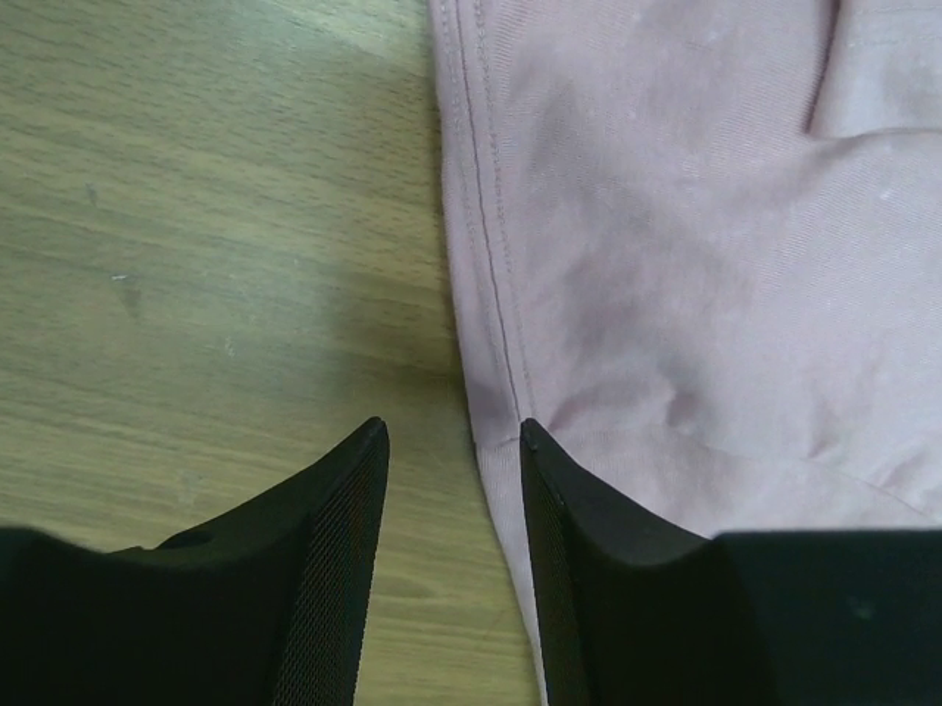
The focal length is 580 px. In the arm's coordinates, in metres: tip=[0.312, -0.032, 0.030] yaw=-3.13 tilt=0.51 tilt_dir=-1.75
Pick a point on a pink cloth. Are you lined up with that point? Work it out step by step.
Pink cloth: pixel (698, 283)
Going straight down, the gripper lands at: (446, 402)
Offset right in the picture ≈ 0.069 m
Offset up in the picture ≈ 0.034 m
Picture right, in the arm's axes = (cos(yaw), sin(yaw)) = (cos(-3.13), sin(-3.13)) = (-1.000, -0.012)
Picture up, in the arm's axes = (-sin(yaw), cos(yaw)) = (0.012, -1.000)
Move = offset right × picture right + offset up × picture up = 0.069 × (-1.000, -0.012) + 0.034 × (0.012, -1.000) = (-0.069, -0.035) m
New position = tip + move = (0.312, -0.032) + (-0.069, -0.035) = (0.243, -0.067) m
Length of the move = √((-0.069)² + (-0.035)²) = 0.077 m
Lined up (within 0.02 m)? 0.077 ≥ 0.02, so no
